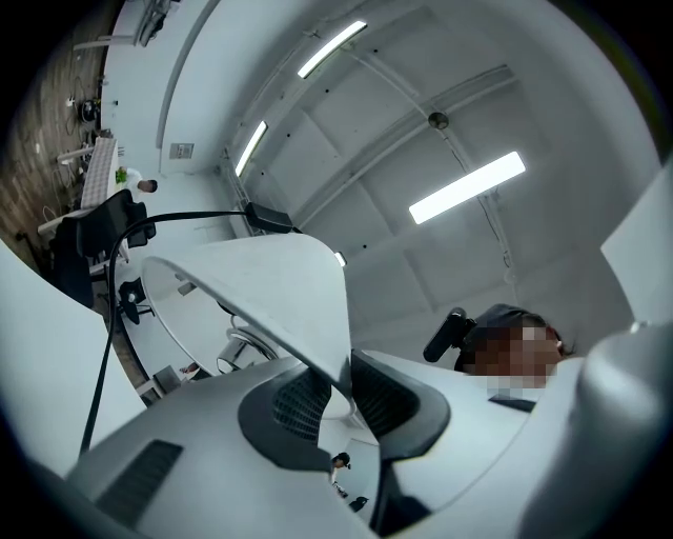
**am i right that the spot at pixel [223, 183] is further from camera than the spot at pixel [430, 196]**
yep

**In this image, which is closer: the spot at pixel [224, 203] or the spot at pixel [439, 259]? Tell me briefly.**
That's the spot at pixel [439, 259].

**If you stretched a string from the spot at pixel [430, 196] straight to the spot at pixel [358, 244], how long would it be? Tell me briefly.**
Around 5 feet.

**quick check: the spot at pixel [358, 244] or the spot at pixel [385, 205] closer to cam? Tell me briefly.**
I'd say the spot at pixel [385, 205].

